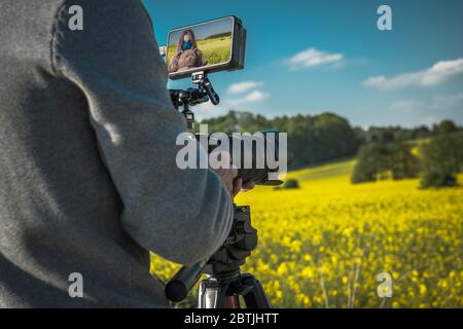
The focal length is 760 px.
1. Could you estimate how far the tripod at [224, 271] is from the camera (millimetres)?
roughly 1418 mm
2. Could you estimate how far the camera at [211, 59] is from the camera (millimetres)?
roughly 1391 mm
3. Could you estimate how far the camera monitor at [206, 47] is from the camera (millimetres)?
roughly 1406 mm
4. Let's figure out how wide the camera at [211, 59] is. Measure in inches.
roughly 5.6 in
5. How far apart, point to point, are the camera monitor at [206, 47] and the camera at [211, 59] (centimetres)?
roughly 2.9 cm
